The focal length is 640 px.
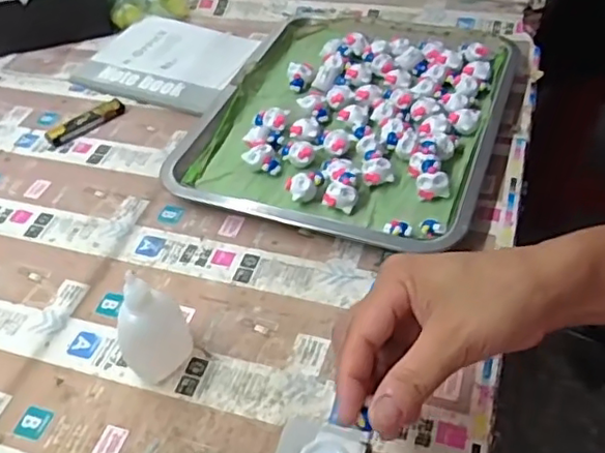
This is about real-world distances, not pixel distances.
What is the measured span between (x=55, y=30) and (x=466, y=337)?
1.992 ft

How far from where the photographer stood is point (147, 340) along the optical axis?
0.408 m

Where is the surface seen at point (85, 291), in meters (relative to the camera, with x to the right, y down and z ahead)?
(-0.166, 0.049, 0.493)

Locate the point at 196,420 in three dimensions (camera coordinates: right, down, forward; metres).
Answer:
(-0.066, 0.121, 0.408)

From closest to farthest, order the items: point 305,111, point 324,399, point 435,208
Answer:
point 324,399 < point 435,208 < point 305,111

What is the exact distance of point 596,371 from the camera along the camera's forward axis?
39.2cm

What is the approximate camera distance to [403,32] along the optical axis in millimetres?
656

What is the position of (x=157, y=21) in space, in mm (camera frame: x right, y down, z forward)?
(-167, -238, 728)

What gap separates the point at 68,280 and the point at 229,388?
6.51 inches

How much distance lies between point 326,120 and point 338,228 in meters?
0.145

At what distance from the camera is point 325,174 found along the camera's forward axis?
536 mm

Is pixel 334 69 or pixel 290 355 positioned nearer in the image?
pixel 290 355

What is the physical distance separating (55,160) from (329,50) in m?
0.293

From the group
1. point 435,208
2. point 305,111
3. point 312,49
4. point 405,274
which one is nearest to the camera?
point 405,274

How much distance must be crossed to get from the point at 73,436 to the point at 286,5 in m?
0.524

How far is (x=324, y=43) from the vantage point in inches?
26.91

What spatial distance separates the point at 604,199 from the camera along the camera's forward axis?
1466mm

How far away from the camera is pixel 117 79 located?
67.0cm

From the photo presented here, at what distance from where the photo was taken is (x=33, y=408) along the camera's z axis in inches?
16.62

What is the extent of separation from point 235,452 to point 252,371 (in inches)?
2.17

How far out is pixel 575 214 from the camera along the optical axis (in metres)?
1.479

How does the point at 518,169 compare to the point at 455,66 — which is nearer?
the point at 518,169

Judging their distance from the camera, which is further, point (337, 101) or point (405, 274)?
point (337, 101)
